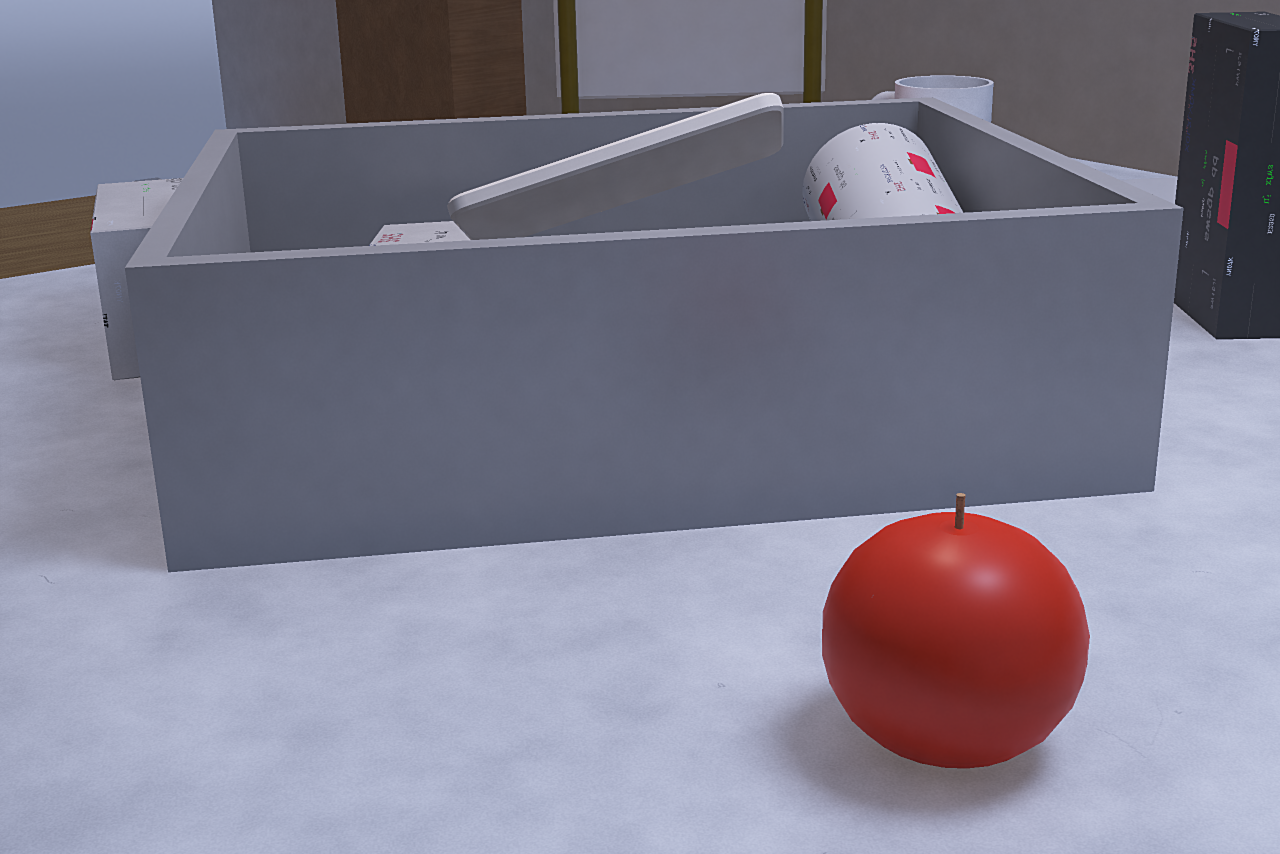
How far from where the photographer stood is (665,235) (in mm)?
576

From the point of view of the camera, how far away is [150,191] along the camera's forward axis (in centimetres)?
87.2

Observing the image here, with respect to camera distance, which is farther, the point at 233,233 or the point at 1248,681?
the point at 233,233

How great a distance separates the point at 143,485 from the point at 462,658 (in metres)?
0.224

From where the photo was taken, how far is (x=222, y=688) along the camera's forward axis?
505 millimetres

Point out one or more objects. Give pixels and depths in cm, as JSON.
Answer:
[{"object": "phone", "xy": [623, 171], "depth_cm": 66.2}]

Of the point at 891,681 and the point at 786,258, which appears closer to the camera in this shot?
the point at 891,681

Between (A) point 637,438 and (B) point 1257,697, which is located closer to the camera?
(B) point 1257,697

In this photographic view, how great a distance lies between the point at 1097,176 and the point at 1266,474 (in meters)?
0.146

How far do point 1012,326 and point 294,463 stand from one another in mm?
284

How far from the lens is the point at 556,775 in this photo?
45.4 centimetres

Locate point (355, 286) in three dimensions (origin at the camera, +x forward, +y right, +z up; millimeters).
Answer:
(562, -104, 51)

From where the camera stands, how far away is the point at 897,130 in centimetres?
80.0

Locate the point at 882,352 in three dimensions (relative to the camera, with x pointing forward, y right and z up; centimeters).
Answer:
(60.2, 9.5, 2.9)

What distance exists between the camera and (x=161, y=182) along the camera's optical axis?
89.6 centimetres

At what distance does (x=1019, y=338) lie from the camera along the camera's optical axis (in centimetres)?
60.9

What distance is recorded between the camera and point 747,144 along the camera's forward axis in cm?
67.9

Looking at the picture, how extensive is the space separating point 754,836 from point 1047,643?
0.316 ft
